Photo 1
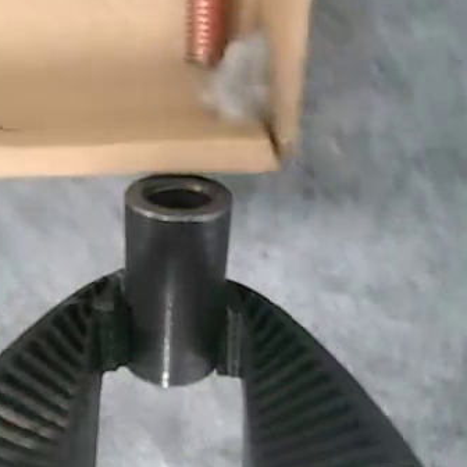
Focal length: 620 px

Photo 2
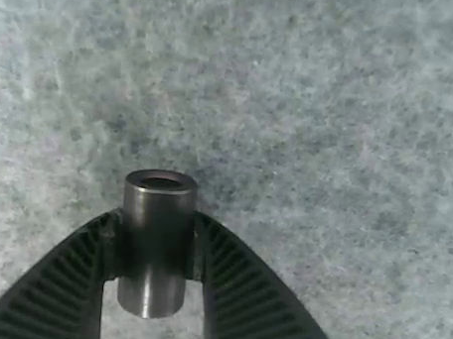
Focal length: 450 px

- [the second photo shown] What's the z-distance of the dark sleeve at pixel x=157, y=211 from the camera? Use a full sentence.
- Looking through the camera, the dark sleeve at pixel x=157, y=211 is about 10.7 centimetres away.
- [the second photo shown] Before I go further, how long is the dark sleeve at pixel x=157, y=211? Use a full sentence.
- The maximum extent of the dark sleeve at pixel x=157, y=211 is roughly 3.8 centimetres.
